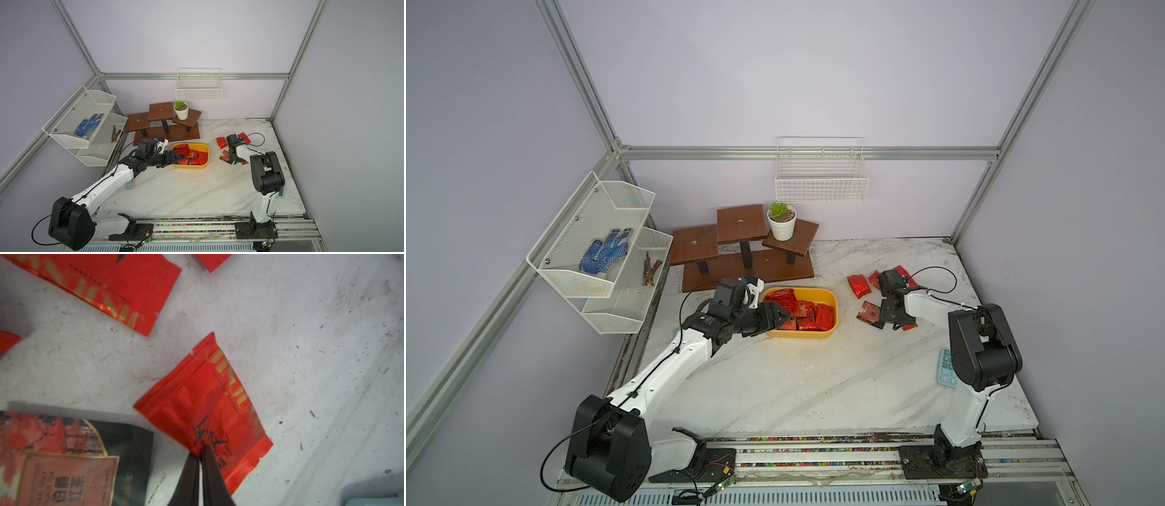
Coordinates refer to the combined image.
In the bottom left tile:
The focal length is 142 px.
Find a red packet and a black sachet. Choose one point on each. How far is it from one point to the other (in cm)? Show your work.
Red packet: pixel (203, 394), depth ≈ 10.7 cm
Black sachet: pixel (128, 450), depth ≈ 9.6 cm
Difference in the image plane ≈ 6.2 cm
Depth difference = 10.7 - 9.6 = 1.1 cm
Straight-line distance = √(difference in the image plane² + depth difference²) = √(6.2² + 1.1²) = 6.3 cm
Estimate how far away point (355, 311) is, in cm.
14.9
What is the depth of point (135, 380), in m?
0.102
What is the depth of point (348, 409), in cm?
14.3
